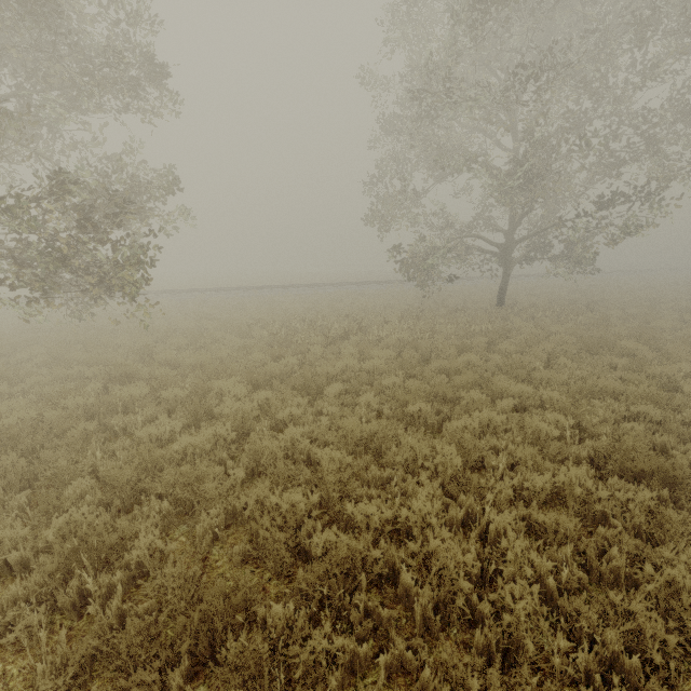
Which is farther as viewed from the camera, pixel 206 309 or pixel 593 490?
pixel 206 309

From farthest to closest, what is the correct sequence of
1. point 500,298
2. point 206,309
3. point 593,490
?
point 206,309, point 500,298, point 593,490

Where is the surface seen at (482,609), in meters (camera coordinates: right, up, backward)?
(1.29, -2.49, -3.26)

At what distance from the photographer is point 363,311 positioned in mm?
19625

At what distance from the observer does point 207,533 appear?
414cm

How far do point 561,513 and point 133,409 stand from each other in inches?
319

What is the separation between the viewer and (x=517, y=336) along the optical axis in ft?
40.0

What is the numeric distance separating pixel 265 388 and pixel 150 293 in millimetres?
22378

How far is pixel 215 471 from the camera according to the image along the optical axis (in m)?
5.09

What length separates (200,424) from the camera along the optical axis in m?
7.27

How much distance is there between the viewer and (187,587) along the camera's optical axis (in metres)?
3.44

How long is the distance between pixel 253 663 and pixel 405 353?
791 centimetres

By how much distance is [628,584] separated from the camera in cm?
364

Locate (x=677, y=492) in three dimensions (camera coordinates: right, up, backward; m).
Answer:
(4.45, -1.98, -4.63)

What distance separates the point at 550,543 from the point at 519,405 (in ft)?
12.2

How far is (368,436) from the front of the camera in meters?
6.31

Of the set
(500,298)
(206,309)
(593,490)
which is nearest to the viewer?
(593,490)

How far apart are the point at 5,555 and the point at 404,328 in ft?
41.6

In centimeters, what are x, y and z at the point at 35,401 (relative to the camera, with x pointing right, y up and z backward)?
(-693, -124, -772)

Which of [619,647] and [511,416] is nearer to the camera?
[619,647]

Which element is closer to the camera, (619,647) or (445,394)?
(619,647)

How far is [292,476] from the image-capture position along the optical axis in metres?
5.04
